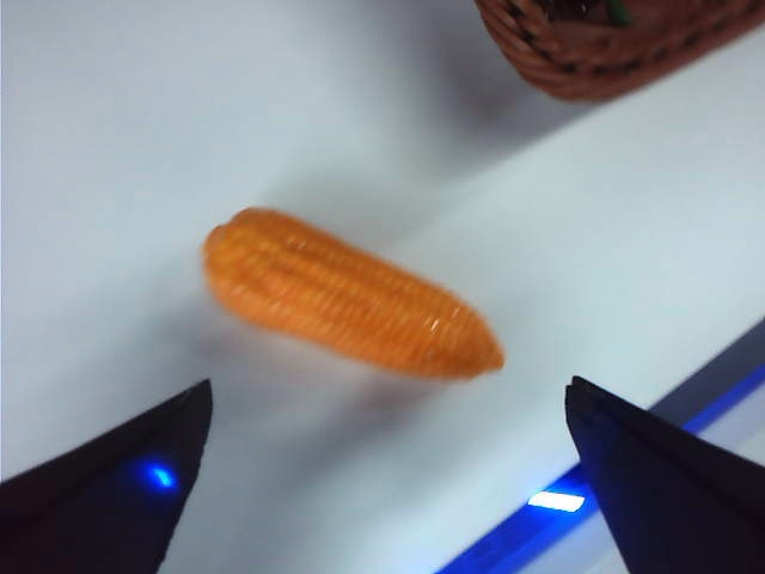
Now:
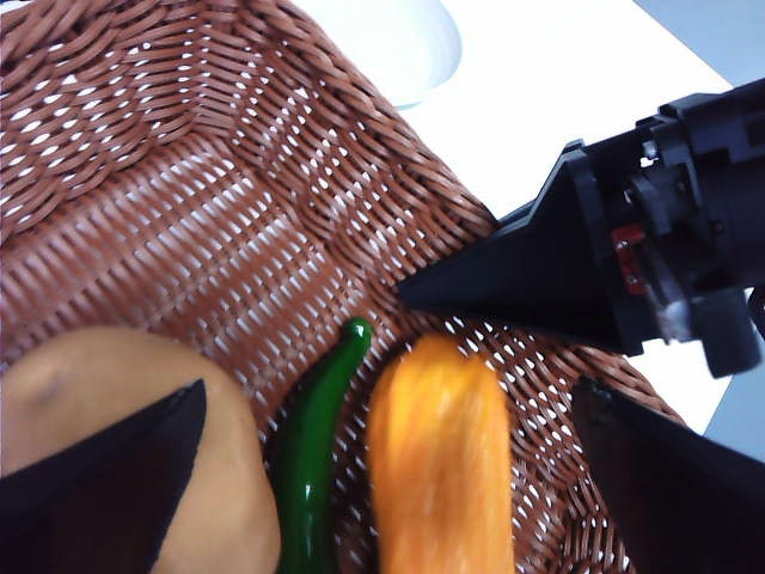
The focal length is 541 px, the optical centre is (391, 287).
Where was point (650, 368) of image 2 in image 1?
out of view
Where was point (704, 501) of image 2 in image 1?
on the gripper
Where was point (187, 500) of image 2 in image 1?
on the gripper
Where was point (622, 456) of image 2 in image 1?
on the gripper
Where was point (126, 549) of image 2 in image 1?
on the gripper
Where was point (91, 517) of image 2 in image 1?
on the gripper
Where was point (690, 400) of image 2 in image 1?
out of view
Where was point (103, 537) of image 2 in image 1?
on the gripper
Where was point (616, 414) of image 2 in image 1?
on the gripper
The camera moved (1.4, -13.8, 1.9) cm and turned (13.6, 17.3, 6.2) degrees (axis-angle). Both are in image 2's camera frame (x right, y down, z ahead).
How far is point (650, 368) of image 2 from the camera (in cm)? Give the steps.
Match in image 1: out of view, so can't triangulate
Depth ≈ 41.9 cm
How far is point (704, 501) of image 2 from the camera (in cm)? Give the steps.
Match in image 1: it moves with the camera, so can't triangulate
Depth ≈ 8.0 cm
